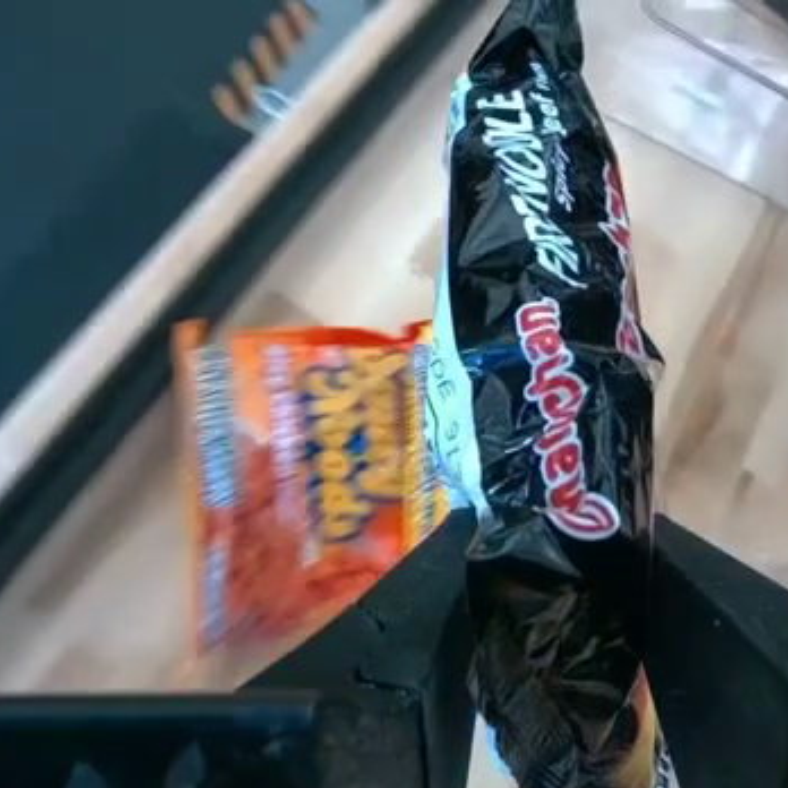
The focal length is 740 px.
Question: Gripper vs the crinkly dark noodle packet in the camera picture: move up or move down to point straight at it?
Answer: up

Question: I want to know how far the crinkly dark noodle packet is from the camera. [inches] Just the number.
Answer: 4

